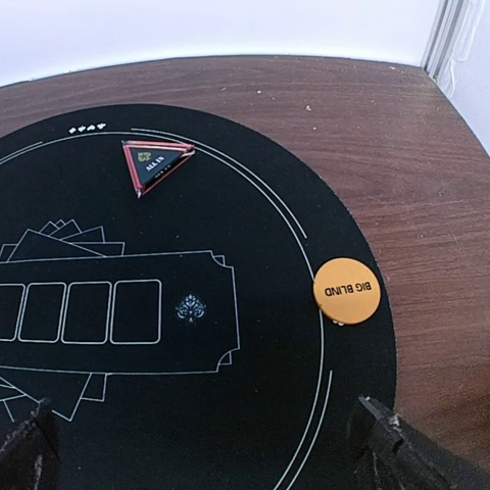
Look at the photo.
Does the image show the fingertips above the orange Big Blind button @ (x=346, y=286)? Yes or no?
No.

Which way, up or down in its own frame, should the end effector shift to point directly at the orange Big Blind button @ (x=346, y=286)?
The gripper should go down.

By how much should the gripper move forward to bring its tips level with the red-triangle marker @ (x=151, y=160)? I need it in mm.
That'd be 233 mm.

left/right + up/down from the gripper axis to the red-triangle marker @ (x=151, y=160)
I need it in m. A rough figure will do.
Shift 0.04 m left and 0.03 m up.

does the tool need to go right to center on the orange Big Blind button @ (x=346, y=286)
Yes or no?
Yes

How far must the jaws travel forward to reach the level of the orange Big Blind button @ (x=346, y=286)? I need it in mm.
That'd be 128 mm.

